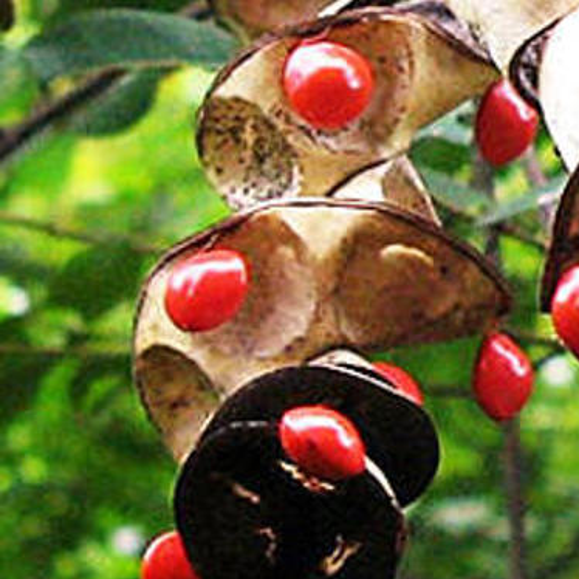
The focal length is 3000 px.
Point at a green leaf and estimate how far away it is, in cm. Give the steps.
Pixel: (126, 42)
Opposite edges: (23, 48), (232, 39)
Size in the image = √((232 - 23)² + (48 - 39)²) = 209 px
Actual size ≈ 2.4 cm
Depth = focal length × actual size / size in the image = 3000 × 2.4 / 209 = 34.4 cm
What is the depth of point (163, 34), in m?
0.338
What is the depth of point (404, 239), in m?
0.227
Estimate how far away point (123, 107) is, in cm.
39.4
